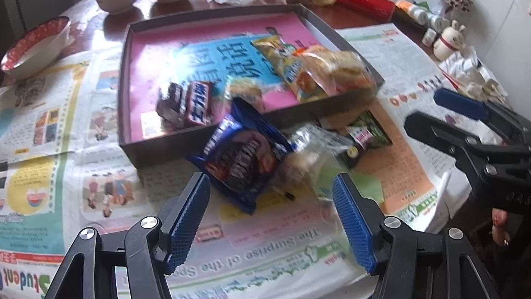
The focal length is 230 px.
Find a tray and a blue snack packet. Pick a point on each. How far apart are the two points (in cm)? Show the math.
Tray: pixel (165, 148), depth ≈ 18.1 cm
Blue snack packet: pixel (245, 150), depth ≈ 17.2 cm
Difference across the image ≈ 7.2 cm
Depth difference = 18.1 - 17.2 = 0.9 cm
Distance = sqrt(difference across the image^2 + depth difference^2) = sqrt(7.2^2 + 0.9^2) = 7.3 cm
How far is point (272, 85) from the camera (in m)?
0.273
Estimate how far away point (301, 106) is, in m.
0.222
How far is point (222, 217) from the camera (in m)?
0.175
